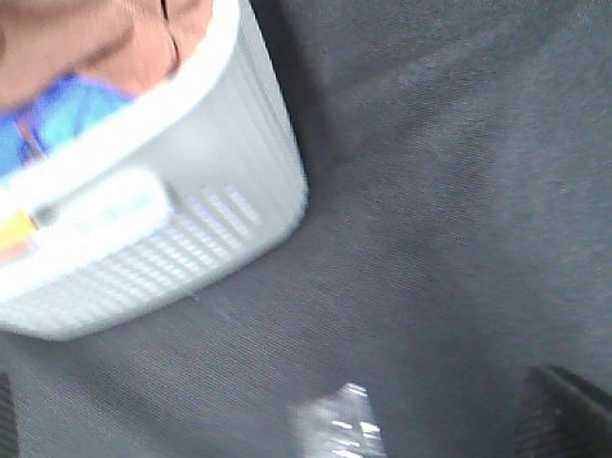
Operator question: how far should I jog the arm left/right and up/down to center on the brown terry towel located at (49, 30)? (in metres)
Left: 0.143m; up: 0.055m.
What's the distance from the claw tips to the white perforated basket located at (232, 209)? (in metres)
0.243m.
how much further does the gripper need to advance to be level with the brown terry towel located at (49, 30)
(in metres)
0.362m.
